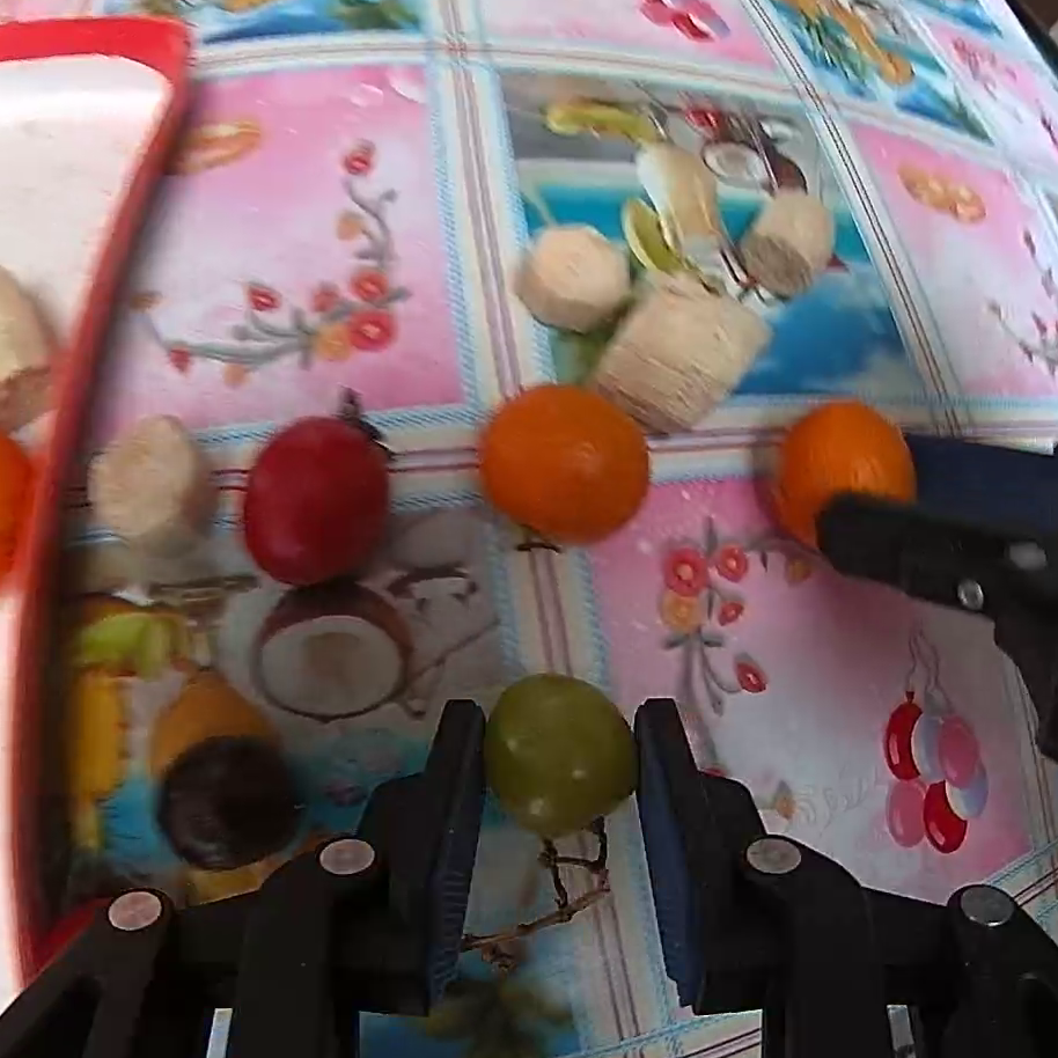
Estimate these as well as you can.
Q1. Laying a cloth over one half of the frame, right or left, which half leaves the dark red fruit at (318, 474) uncovered?
A1. right

Q2. Would shoving the dark red fruit at (318, 474) rightward bring it closer to the middle of the picture?
A2. yes

